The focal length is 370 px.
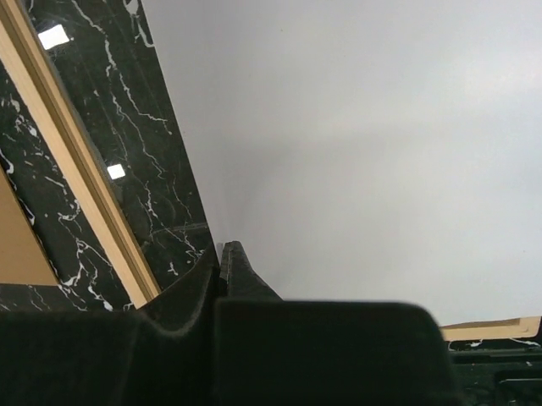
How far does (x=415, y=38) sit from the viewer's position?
21.8cm

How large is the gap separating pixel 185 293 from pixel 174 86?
0.191 metres

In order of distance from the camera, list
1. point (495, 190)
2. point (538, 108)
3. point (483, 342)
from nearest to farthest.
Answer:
point (538, 108)
point (495, 190)
point (483, 342)

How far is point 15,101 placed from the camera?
26.2cm

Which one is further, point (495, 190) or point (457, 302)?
point (457, 302)

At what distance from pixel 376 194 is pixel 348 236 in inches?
1.55

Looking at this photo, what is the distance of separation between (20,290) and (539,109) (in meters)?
0.481

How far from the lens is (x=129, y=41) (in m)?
0.234

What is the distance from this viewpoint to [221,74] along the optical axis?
23.7cm

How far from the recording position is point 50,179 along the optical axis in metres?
0.296

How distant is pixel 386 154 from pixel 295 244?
95 mm

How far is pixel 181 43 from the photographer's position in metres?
0.230

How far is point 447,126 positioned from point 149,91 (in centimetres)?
19.8

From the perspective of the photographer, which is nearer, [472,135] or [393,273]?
[472,135]

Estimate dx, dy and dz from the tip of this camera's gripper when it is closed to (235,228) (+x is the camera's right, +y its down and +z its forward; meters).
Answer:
(-0.009, 0.001, 0.143)

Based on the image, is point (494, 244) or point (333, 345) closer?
point (333, 345)

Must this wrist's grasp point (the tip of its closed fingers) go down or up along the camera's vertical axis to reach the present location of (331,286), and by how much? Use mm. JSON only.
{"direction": "down", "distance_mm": 49}

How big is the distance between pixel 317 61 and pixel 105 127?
0.160 metres

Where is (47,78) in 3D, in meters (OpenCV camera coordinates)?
(-0.155, -0.087, 0.242)

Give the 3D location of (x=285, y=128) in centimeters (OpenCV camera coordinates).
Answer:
(0.9, -5.0, 25.0)

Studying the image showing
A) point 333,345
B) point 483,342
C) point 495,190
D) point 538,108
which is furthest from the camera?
point 483,342

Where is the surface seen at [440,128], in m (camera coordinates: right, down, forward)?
(0.107, -0.048, 0.241)

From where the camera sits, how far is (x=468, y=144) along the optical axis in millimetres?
245

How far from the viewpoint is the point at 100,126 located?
266 mm

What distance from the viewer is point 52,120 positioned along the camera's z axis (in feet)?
0.806

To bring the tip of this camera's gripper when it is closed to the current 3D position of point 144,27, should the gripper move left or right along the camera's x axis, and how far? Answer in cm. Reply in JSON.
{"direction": "left", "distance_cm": 6.2}

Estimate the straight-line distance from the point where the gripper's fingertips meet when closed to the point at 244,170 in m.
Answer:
0.127
